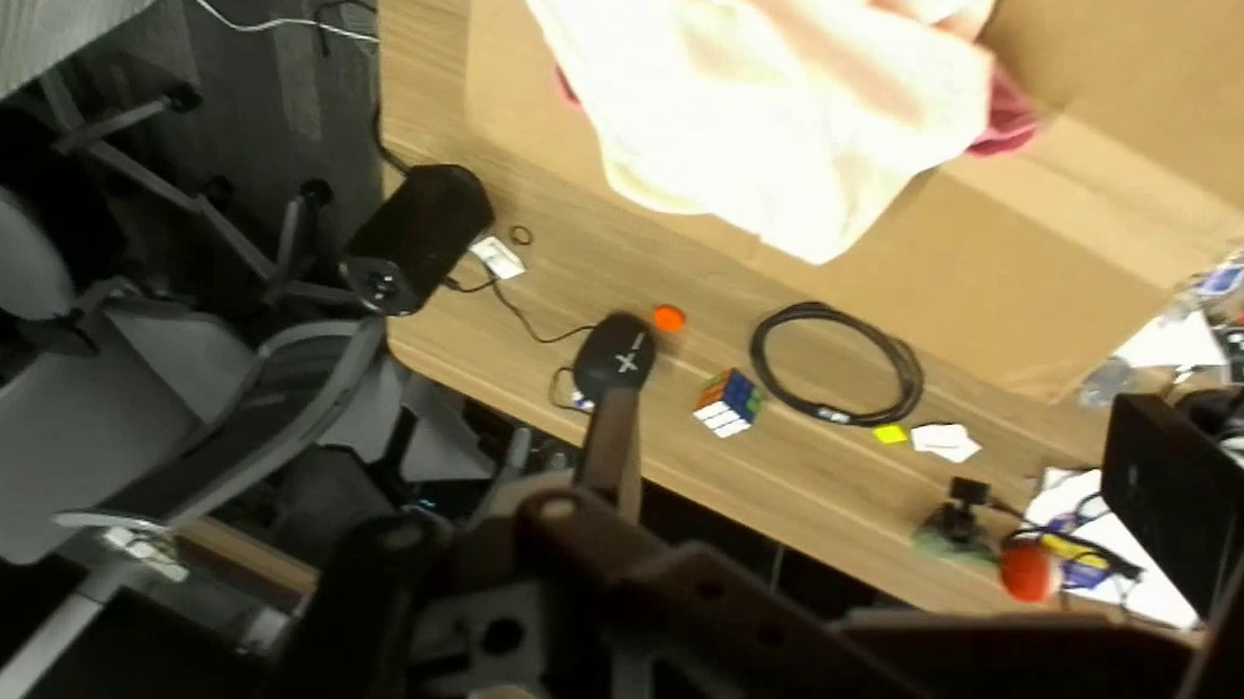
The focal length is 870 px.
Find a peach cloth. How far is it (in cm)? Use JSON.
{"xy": [762, 8], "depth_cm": 40.0}
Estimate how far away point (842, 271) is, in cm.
59.0
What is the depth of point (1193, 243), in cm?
48.0
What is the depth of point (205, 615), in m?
2.752
